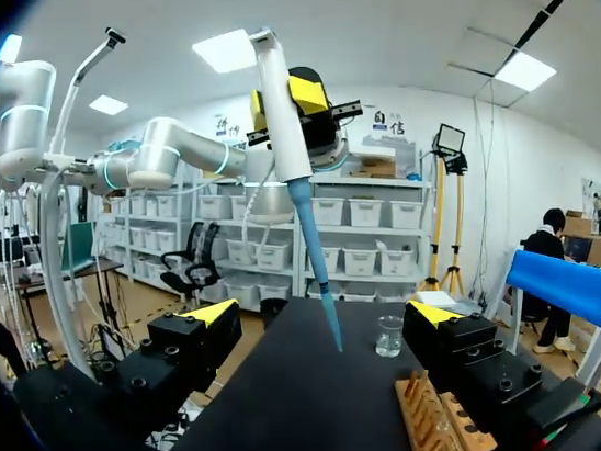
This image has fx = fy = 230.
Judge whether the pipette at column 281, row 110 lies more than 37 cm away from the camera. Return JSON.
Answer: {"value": false}
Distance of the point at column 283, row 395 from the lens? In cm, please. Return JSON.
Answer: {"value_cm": 33}
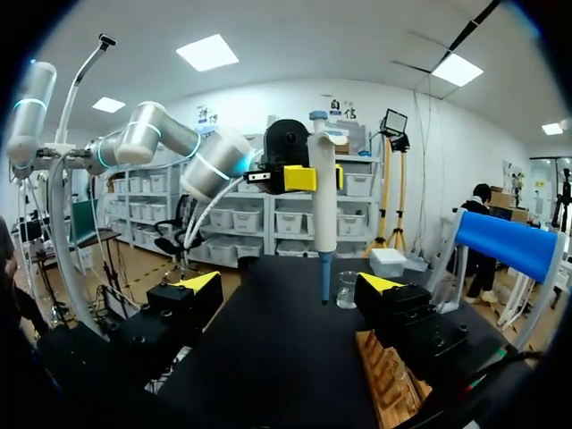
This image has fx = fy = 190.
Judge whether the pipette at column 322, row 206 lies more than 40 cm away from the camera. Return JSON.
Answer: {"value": false}
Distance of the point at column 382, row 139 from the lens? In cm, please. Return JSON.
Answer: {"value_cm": 167}
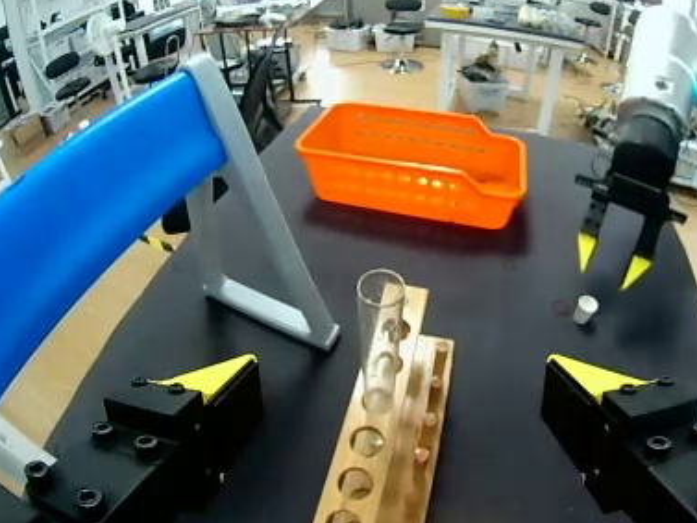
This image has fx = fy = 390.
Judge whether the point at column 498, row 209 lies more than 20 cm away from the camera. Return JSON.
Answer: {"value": true}
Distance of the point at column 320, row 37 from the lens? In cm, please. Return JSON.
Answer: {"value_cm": 388}
